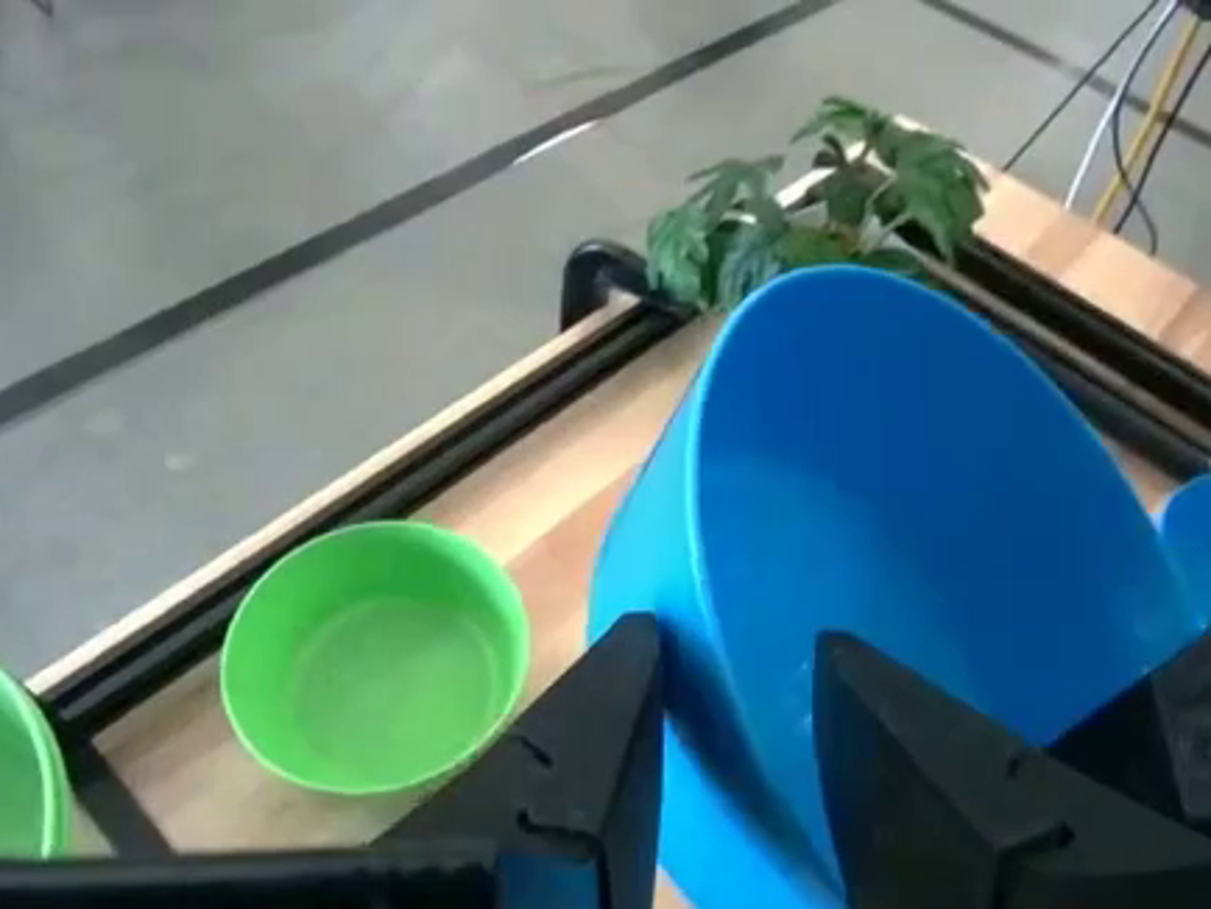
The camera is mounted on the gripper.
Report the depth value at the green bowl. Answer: about 15.7 inches
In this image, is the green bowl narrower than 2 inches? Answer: no
